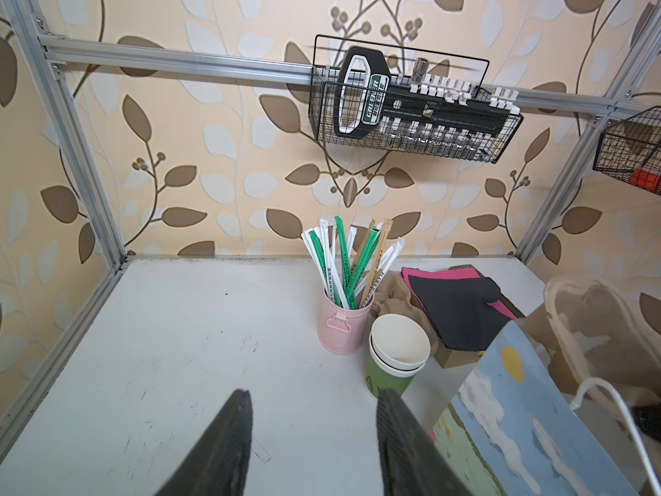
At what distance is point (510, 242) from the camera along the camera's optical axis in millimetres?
904

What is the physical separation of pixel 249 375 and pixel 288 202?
1.285 ft

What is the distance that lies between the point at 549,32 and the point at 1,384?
1.177 m

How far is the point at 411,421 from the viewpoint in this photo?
77 mm

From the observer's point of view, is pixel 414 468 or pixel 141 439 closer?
pixel 414 468

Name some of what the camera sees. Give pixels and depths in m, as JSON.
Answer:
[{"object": "desk", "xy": [178, 343], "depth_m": 0.508}]

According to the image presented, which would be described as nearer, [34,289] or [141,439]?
[141,439]

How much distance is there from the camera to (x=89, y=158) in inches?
22.31

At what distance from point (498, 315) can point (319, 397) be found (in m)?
0.397

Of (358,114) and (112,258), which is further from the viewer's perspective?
(112,258)

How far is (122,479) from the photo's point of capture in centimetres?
34.5

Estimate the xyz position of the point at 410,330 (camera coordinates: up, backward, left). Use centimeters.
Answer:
(-12.3, -44.7, -12.5)

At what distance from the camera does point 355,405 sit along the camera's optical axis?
46.2 cm

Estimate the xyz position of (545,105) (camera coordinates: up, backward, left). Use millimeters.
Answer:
(306, -661, -492)

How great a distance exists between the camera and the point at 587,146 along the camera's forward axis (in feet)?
2.415

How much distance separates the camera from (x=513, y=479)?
9.91 inches

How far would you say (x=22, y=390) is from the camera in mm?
445

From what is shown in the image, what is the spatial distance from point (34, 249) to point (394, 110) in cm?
67.8
